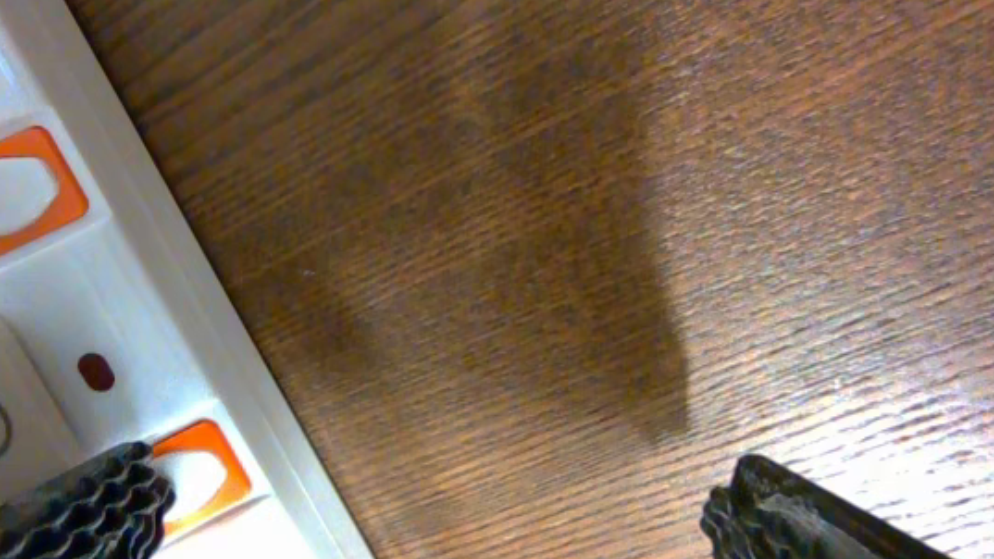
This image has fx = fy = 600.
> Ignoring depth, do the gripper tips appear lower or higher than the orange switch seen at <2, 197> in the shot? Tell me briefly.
The gripper tips are lower in the shot.
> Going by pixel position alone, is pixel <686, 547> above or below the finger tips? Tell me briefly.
Pixel <686, 547> appears below the finger tips in the photo.
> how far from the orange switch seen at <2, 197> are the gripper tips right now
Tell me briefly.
Approximately 8.3 centimeters.
